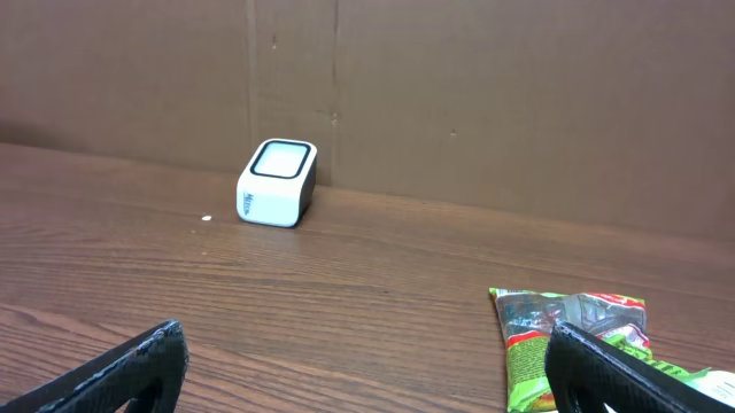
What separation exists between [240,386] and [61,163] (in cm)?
63.3

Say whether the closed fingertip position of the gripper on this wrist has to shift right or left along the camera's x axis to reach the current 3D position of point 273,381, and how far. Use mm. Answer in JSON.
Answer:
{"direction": "left", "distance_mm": 71}

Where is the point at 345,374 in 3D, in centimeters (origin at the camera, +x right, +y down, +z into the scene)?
(-1.6, 13.9, 30.4)

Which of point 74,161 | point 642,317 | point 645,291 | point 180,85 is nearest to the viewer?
point 642,317

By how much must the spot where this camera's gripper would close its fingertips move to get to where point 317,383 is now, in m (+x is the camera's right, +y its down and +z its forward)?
(-0.037, 0.107, 0.200)

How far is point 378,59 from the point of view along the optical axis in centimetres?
56.1

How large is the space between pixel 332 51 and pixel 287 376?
46.2cm

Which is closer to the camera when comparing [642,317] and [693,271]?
[642,317]

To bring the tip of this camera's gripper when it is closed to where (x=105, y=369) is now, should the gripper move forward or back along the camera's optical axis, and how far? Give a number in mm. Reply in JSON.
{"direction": "back", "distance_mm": 27}

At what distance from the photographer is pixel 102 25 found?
62.7 cm

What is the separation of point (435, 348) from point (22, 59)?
87.6cm

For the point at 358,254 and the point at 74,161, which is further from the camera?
the point at 74,161

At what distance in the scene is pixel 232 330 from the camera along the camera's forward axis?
0.34 metres

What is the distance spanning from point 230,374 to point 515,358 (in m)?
0.23

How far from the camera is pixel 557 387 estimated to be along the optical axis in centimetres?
8.9

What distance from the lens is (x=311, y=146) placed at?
0.56 m

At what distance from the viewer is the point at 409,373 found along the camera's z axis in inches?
12.15

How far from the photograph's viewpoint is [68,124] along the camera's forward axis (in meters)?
0.72

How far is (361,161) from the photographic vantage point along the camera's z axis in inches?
24.87

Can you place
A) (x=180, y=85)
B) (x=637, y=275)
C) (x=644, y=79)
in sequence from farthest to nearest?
(x=180, y=85), (x=644, y=79), (x=637, y=275)

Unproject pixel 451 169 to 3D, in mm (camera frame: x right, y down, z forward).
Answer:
(143, -58, 606)

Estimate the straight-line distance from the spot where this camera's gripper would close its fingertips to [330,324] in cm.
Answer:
27.4

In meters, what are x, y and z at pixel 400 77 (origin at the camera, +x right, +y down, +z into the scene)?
(0.055, -0.194, 0.565)

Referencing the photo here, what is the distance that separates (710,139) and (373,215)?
484 mm

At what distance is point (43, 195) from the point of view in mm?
553

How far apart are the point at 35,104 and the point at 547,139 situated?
93.7cm

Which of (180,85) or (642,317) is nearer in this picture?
(642,317)
